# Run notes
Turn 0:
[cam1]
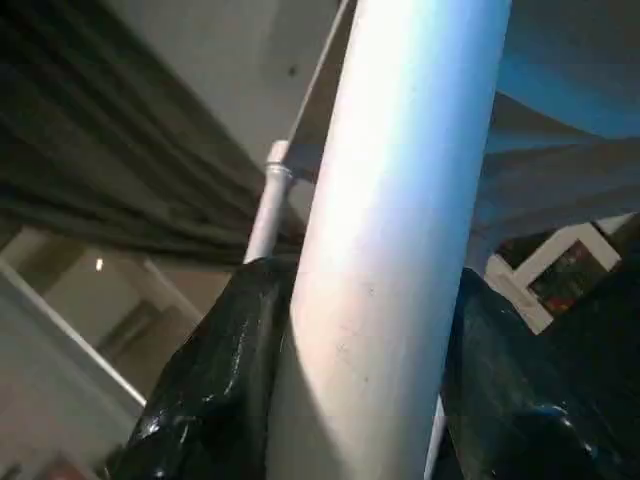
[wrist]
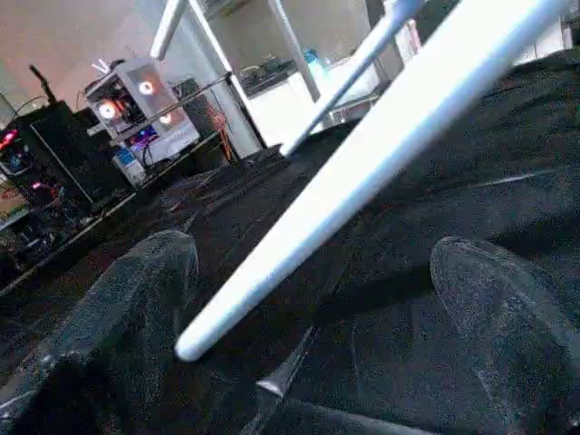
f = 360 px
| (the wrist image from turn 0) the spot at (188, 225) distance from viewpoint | 67.7 centimeters |
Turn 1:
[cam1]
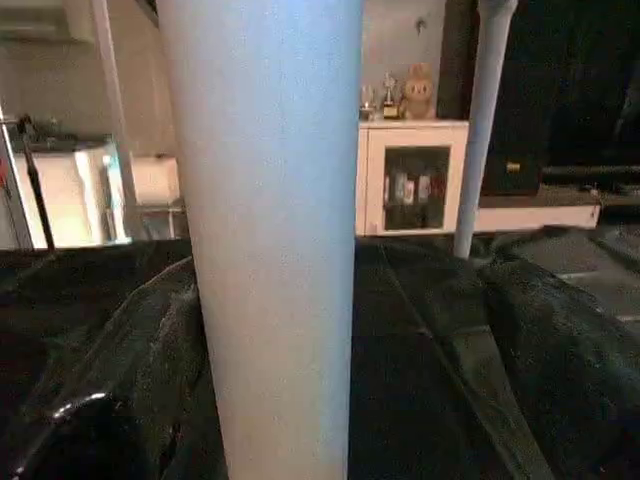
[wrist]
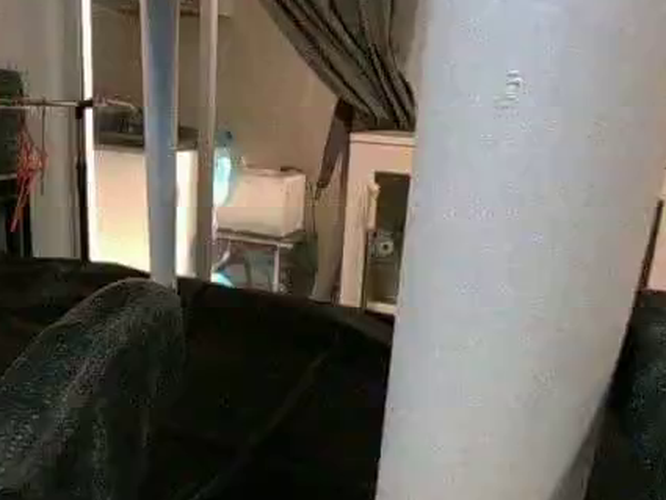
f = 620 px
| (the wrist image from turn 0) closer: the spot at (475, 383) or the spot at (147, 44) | The spot at (475, 383) |
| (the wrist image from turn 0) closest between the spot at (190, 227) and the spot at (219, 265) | The spot at (219, 265) |
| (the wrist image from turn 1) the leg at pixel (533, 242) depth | 8.9 centimeters |
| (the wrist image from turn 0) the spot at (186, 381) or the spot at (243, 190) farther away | The spot at (243, 190) |
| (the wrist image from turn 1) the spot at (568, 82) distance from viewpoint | 8.2 centimeters |
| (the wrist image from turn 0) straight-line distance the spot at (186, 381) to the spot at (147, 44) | 184.4 centimeters |
